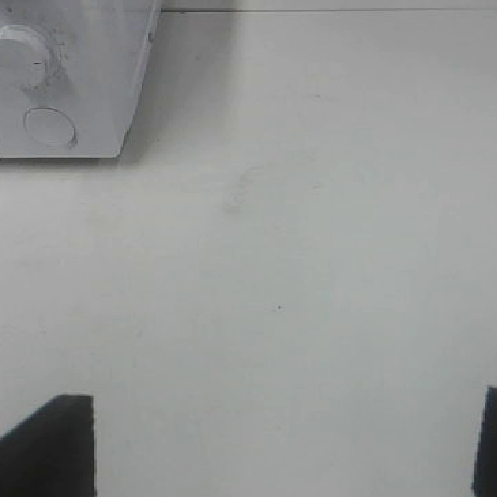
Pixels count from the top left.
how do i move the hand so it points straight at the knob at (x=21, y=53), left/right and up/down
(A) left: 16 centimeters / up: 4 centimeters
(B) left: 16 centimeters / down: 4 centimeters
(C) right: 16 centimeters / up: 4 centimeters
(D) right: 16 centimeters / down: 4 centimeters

(A)

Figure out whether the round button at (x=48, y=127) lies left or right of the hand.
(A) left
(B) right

(A)

